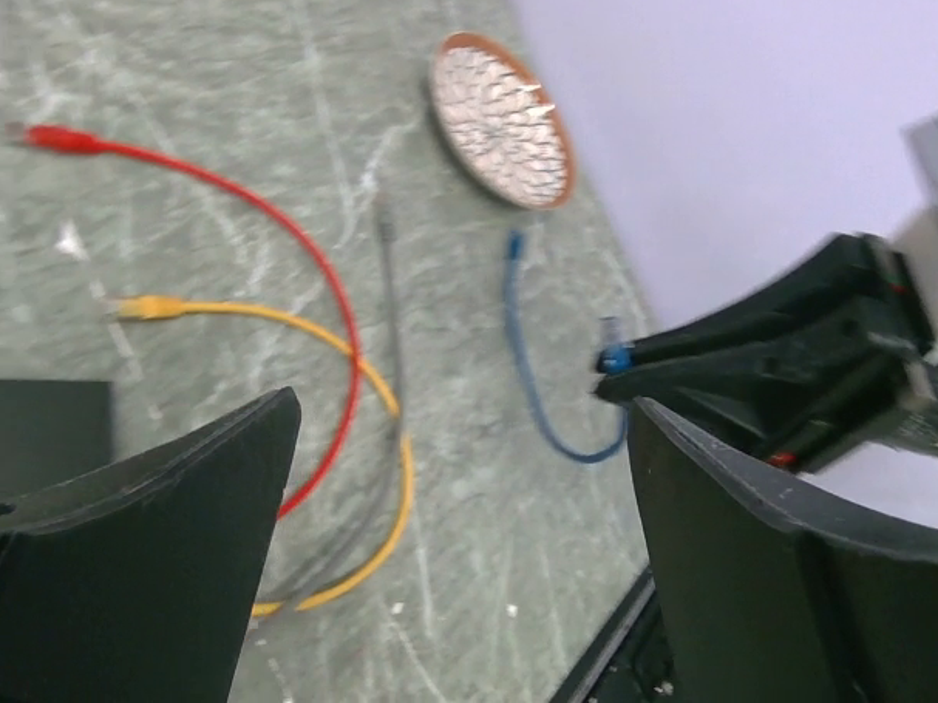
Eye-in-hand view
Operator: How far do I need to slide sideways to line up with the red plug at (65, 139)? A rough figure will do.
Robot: Left: 24 cm
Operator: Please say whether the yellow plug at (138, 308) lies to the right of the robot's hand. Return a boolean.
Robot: False
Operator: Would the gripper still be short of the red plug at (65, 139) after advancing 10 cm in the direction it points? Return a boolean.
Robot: True
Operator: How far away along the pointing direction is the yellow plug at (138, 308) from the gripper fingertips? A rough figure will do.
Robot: 14 cm
